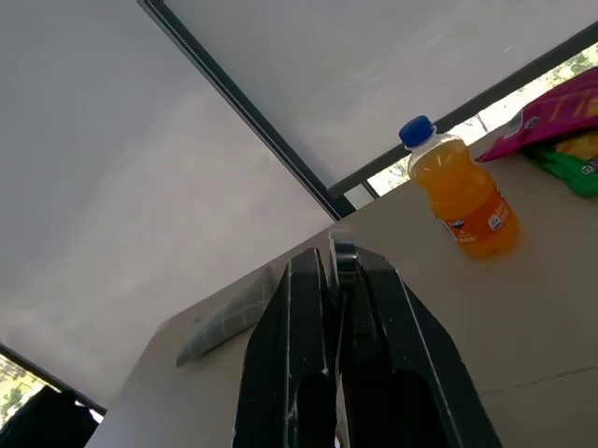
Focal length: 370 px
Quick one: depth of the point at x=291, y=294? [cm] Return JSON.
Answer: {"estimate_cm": 7.3}
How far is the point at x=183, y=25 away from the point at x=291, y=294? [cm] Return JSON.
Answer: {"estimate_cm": 78.7}
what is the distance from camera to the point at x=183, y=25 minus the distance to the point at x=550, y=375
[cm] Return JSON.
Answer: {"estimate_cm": 45.7}
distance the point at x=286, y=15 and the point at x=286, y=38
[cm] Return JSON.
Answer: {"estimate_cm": 4.0}
